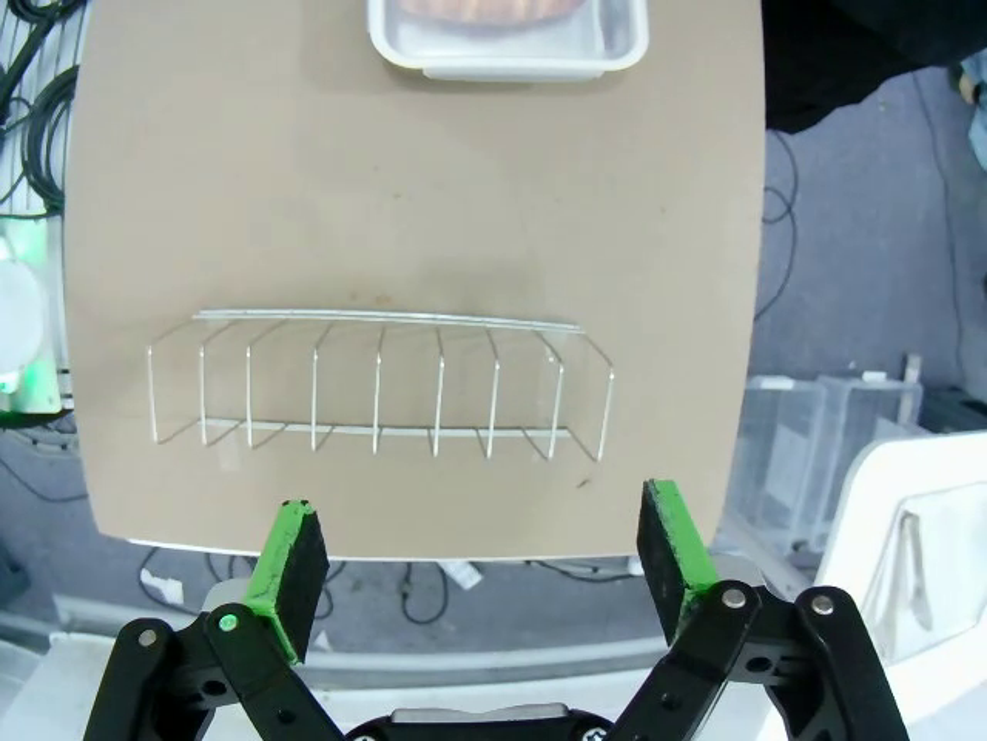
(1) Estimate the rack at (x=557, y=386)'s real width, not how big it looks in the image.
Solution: 112 mm
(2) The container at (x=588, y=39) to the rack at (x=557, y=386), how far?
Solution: 282 mm
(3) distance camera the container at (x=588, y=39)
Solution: 383 mm
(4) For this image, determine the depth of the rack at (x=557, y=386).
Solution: 446 mm
